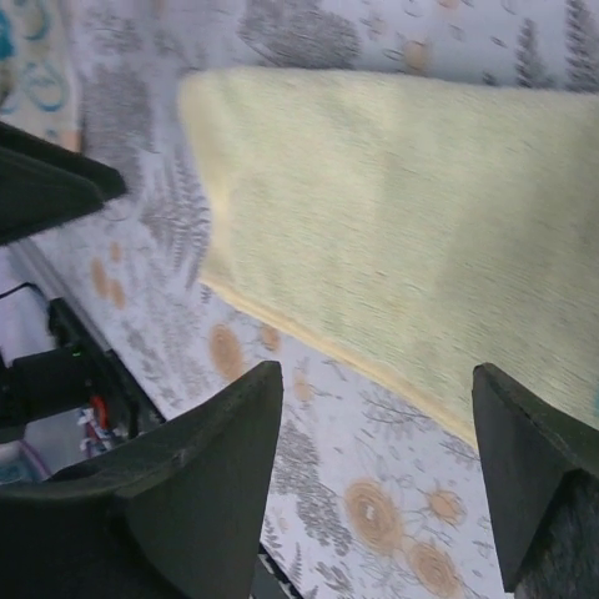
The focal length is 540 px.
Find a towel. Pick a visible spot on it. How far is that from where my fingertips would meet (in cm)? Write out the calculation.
Where the fingertips would meet: at (376, 369), depth ≈ 14.9 cm
Towel: at (461, 224), depth ≈ 19.1 cm
Forward = object depth − fingertip depth = 19.1 − 14.9 = 4.2 cm
Right of the fingertips ≈ 3.0 cm
Down from the fingertips ≈ -4.6 cm
Total distance = √(forward² + right² + down²) = √(4.2² + 3.0² + (-4.6)²) = 6.9 cm
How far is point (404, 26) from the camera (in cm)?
21.4
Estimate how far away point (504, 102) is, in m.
0.17
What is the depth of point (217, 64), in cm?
30.6
